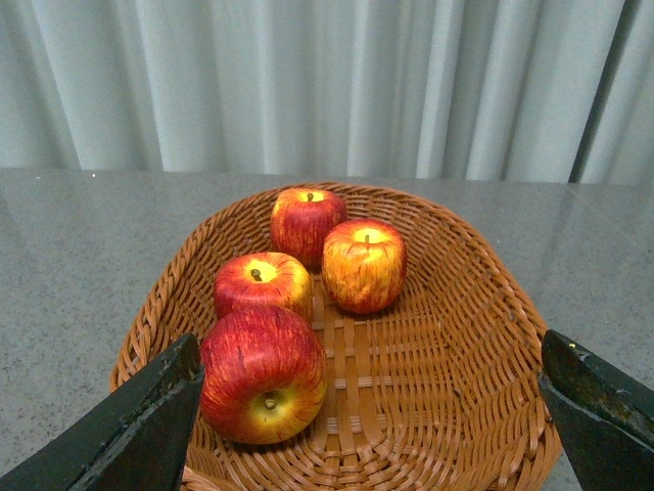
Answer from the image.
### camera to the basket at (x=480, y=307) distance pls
281 mm

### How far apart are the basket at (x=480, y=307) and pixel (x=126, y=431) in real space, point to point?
255 mm

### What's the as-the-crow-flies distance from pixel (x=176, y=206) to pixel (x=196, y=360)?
483 mm

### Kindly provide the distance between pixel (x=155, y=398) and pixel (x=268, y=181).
573 mm

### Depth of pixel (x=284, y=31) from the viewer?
563 mm

